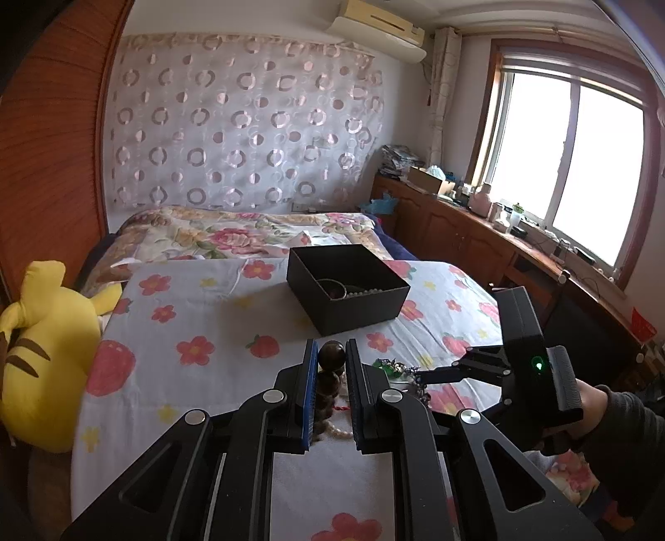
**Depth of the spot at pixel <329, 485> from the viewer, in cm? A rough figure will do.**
16

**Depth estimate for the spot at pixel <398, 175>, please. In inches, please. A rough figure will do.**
81

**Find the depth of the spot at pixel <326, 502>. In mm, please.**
144

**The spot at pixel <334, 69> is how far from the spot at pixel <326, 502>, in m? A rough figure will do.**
2.36

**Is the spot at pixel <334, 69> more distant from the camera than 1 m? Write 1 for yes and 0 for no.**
1

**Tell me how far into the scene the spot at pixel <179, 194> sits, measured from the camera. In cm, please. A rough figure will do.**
168

